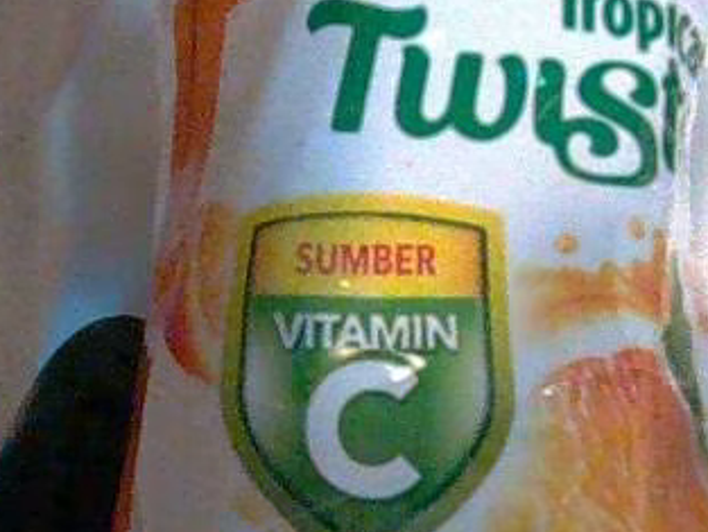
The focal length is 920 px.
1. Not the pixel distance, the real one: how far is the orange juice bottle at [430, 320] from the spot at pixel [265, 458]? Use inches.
I get 0.6 inches.
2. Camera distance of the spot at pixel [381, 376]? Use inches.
About 2.4 inches.
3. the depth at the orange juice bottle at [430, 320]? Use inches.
It's 2.4 inches away.
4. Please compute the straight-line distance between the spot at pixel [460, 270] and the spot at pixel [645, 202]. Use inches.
I get 0.6 inches.
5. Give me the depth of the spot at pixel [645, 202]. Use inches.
It's 2.7 inches away.
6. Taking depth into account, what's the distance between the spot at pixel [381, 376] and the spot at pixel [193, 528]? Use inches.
I'd say 0.7 inches.
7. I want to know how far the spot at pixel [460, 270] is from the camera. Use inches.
2.4 inches from the camera.
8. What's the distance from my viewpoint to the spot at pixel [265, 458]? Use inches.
2.4 inches or so.
